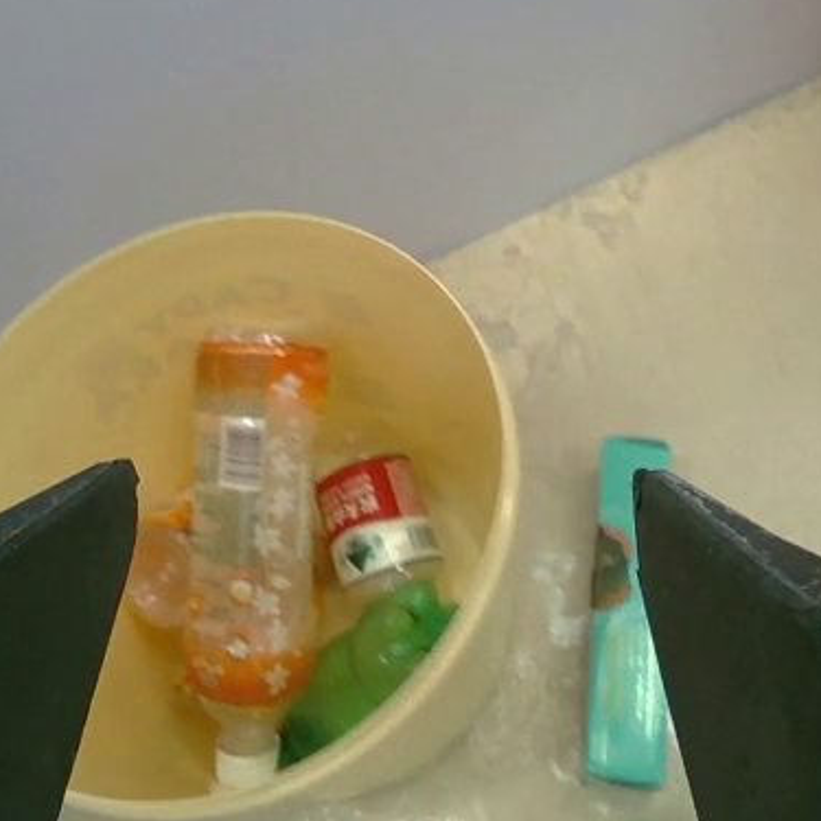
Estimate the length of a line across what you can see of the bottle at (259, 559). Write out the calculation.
True size ≈ 5.6 cm
Opposite edges: (190, 557), (308, 562)
Size in the image = sqrt((308 - 190)^2 + (562 - 557)^2) = 118 px
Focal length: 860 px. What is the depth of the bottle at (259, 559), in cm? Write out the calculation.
Depth = focal length * true size / size in the image = 860 * 5.6 / 118 = 40.8 cm
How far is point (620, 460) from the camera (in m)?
0.503
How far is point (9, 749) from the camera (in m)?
0.102
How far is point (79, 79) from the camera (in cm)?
42.9
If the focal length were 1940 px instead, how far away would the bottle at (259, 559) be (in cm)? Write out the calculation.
Depth = focal length * true size / size in the image = 1940 * 5.6 / 118 = 92.1 cm
